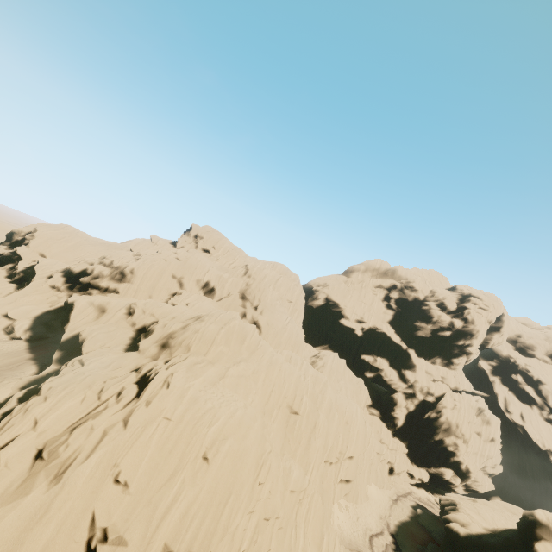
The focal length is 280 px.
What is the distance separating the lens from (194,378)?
18.8 metres

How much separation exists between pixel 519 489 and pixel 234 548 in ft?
198

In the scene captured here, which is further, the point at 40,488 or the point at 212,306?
the point at 212,306

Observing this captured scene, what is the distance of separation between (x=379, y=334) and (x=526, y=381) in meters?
34.9

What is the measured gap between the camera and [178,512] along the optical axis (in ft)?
42.0

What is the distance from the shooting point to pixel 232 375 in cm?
2258

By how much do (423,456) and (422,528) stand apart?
654 inches

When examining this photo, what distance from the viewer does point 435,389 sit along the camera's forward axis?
48.8 meters

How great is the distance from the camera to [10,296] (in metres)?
36.6

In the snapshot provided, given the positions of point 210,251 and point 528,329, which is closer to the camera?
point 210,251

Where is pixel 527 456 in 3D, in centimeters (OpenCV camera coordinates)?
(4649, 3341, 5103)

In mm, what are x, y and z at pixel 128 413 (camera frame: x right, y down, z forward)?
(-8114, 7547, 15141)

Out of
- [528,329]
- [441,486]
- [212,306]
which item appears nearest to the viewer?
[212,306]

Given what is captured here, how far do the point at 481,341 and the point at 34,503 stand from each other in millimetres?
69462

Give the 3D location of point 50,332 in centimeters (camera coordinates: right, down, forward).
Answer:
(-2740, 686, 3353)

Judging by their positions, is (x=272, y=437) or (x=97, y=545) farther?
(x=272, y=437)

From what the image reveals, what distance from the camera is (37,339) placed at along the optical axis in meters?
32.1

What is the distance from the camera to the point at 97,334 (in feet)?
82.9

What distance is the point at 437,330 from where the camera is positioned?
5416 cm

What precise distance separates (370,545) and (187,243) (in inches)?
2013

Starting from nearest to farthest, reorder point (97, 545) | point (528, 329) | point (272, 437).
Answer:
point (97, 545) → point (272, 437) → point (528, 329)

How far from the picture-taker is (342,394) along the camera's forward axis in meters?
41.7

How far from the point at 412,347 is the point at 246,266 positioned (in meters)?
36.3
